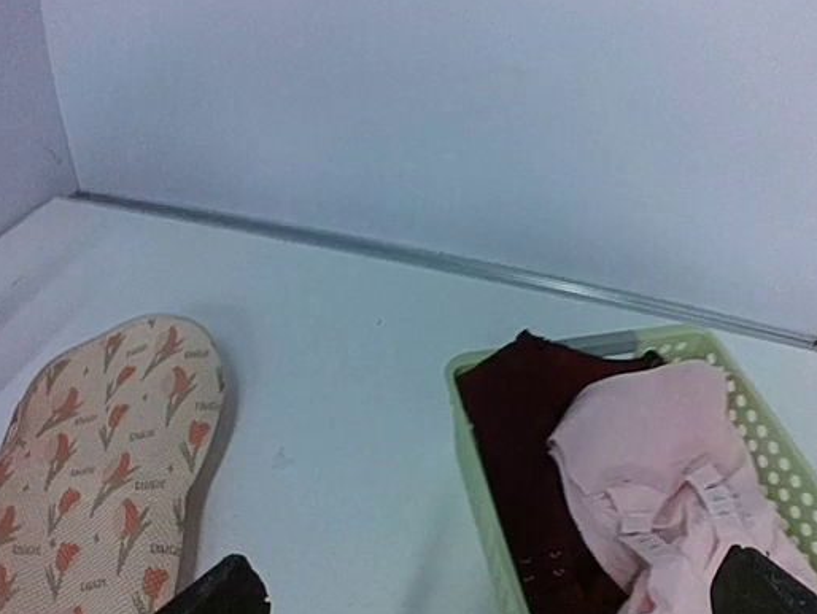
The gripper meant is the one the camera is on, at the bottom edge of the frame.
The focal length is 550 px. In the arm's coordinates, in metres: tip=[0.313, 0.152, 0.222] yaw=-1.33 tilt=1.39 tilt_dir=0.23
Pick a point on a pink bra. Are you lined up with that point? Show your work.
Pink bra: pixel (660, 458)
Spot straight below the gripper: below the picture
Error right in the picture ≈ 0.126 m
Error up in the picture ≈ 0.179 m
Picture right, in the arm's axes = (cos(yaw), sin(yaw)) = (cos(-1.33), sin(-1.33)) = (0.238, -0.971)
Picture up, in the arm's axes = (-sin(yaw), cos(yaw)) = (0.971, 0.238)
Move = error right × picture right + error up × picture up = 0.126 × (0.238, -0.971) + 0.179 × (0.971, 0.238) = (0.204, -0.080) m
Goal = tip + move = (0.313, 0.152) + (0.204, -0.080) = (0.517, 0.072) m
Length of the move = √(0.204² + (-0.080)²) = 0.219 m
Lined up (within 0.02 m)? 0.219 ≥ 0.02, so no
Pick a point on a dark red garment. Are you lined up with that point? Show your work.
Dark red garment: pixel (525, 458)
Spot straight below the gripper: below the picture
Error right in the picture ≈ 0.031 m
Error up in the picture ≈ 0.163 m
Picture right, in the arm's axes = (cos(yaw), sin(yaw)) = (cos(-1.33), sin(-1.33)) = (0.238, -0.971)
Picture up, in the arm's axes = (-sin(yaw), cos(yaw)) = (0.971, 0.238)
Move = error right × picture right + error up × picture up = 0.031 × (0.238, -0.971) + 0.163 × (0.971, 0.238) = (0.166, 0.009) m
Goal = tip + move = (0.313, 0.152) + (0.166, 0.009) = (0.479, 0.161) m
Length of the move = √(0.166² + 0.009²) = 0.166 m
Lined up (within 0.02 m)? 0.166 ≥ 0.02, so no
